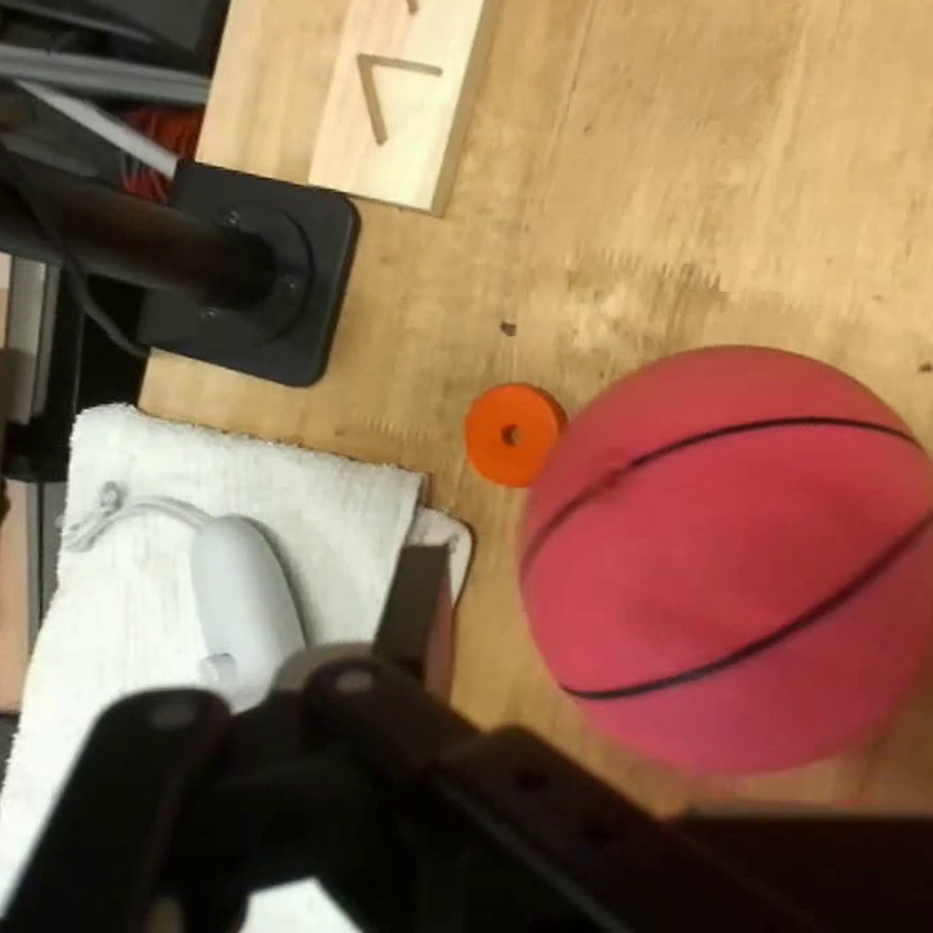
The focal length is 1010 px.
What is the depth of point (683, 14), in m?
0.357
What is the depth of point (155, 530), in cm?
40.0
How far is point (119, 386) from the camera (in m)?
0.879
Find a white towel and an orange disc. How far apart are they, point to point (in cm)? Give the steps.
White towel: at (114, 628), depth: about 40.5 cm
Orange disc: at (494, 449), depth: about 36.0 cm
Difference in the image plane: about 16.9 cm
Depth difference = 40.5 - 36.0 = 4.5 cm
Total distance = sqrt(difference in the image plane^2 + depth difference^2) = sqrt(16.9^2 + 4.5^2) = 17.5 cm
